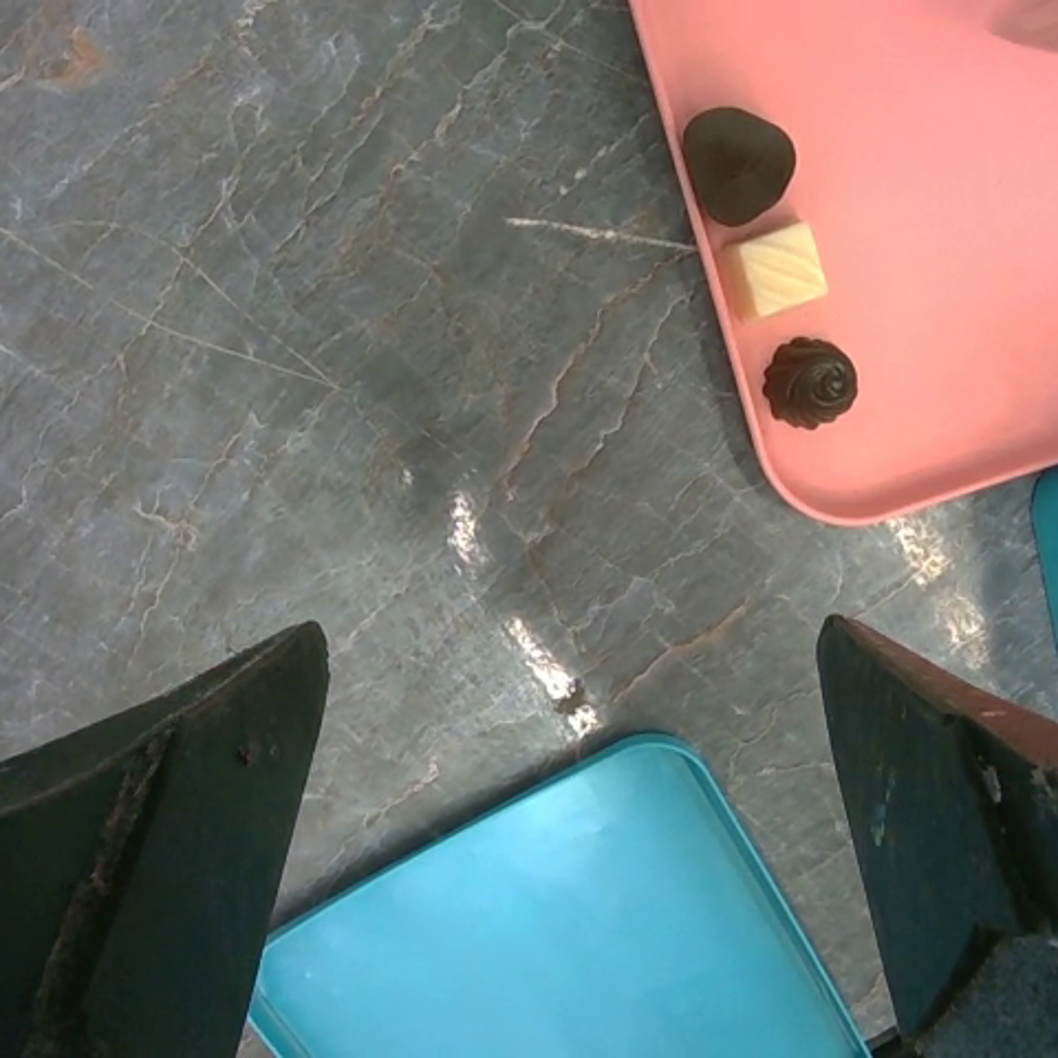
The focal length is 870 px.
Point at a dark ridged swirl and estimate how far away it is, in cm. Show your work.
Position in the image: (812, 375)
Edge pixels: (765, 383), (856, 383)
Span in pixels = 856 - 765 = 91 px
Physical span ≈ 2.8 cm
Distance from the camera = focal length · physical span / span in pixels = 870 · 2.8 / 91 = 26.8 cm
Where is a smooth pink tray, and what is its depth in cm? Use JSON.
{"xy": [1021, 210], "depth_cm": 27.8}
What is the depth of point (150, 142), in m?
0.26
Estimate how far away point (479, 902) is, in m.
0.31
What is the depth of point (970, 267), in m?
0.28
